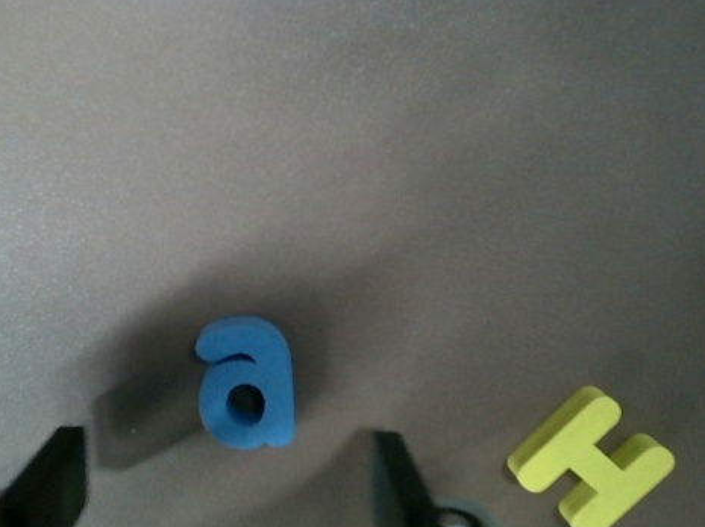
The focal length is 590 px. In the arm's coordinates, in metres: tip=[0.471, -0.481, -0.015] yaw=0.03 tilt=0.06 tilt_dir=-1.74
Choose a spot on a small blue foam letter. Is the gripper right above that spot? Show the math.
Small blue foam letter: at (249, 383)
Where the gripper would land: (228, 467)
Error right in the image ≈ 0.007 m
Error up in the image ≈ 0.028 m
Image right, in the arm's axes = (cos(yaw), sin(yaw)) = (cos(0.03), sin(0.03)) = (1.000, 0.030)
Image up, in the arm's axes = (-sin(yaw), cos(yaw)) = (-0.030, 1.000)
Move = error right * image right + error up * image up = 0.007 * (1.000, 0.030) + 0.028 * (-0.030, 1.000) = (0.006, 0.028) m
New position = tip + move = (0.471, -0.481) + (0.006, 0.028) = (0.477, -0.453) m
Length of the move = sqrt(0.006^2 + 0.028^2) = 0.029 m
Lined up (within 0.02 m)? 0.029 >= 0.02, so no
